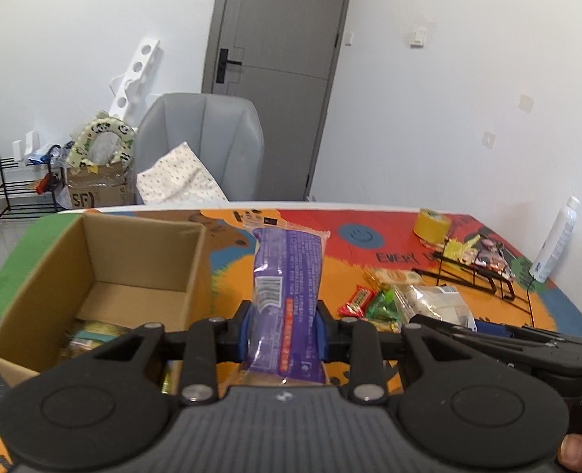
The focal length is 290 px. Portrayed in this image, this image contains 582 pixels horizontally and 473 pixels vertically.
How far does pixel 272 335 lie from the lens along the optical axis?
123mm

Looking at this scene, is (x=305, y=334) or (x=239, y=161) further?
(x=239, y=161)

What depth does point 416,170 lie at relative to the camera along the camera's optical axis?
1178mm

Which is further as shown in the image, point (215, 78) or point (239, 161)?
point (215, 78)

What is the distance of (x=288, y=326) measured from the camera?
127 mm

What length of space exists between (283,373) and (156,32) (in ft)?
6.450

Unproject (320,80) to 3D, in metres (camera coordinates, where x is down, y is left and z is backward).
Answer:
(-1.086, -0.208, -1.835)

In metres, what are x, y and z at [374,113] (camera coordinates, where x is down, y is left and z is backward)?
(-0.664, -0.455, -1.441)

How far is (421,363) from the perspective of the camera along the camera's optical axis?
0.071 metres

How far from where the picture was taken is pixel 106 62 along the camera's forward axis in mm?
1312

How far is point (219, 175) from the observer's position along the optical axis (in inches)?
41.67

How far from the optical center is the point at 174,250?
1.006ft

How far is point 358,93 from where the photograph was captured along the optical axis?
1566mm

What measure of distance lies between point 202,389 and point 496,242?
83.3 cm

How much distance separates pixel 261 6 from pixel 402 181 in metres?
1.407

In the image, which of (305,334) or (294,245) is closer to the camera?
(305,334)

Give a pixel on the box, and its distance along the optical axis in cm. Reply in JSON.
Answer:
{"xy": [140, 250], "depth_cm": 30.1}

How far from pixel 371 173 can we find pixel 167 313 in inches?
55.00
